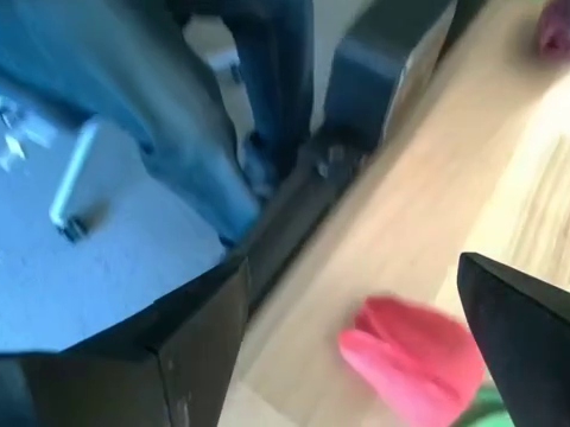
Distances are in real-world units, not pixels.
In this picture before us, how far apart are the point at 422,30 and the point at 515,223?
94mm

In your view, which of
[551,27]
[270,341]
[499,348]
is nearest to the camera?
[499,348]

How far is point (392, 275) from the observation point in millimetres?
151

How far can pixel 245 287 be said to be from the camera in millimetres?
101

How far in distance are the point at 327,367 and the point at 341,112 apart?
9.6cm

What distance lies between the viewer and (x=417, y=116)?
177mm

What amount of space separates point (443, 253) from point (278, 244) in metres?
0.069

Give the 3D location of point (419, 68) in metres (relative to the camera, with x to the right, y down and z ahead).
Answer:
(0.050, -0.053, 0.136)

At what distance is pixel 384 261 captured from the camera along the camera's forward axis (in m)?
0.153

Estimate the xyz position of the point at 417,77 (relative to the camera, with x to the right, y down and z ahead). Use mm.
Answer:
(52, -53, 145)

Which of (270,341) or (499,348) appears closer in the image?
(499,348)

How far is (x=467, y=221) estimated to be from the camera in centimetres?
16.0

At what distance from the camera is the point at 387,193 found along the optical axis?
0.536 ft

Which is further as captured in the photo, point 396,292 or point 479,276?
point 396,292

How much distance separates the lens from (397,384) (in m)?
0.124

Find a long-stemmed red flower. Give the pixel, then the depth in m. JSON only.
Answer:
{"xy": [411, 355], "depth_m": 0.125}

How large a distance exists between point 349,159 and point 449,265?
0.060m

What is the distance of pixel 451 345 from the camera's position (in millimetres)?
127
